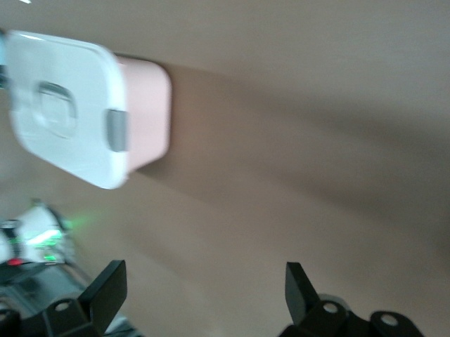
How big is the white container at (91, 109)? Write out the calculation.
Real size ~ 31.3 cm
Opposite edges: (11, 98), (169, 130)
Size in pixels = sqrt((169 - 11)**2 + (130 - 98)**2) = 161 px
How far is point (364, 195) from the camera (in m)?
0.402
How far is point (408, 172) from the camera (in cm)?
36.5
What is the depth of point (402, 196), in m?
0.376
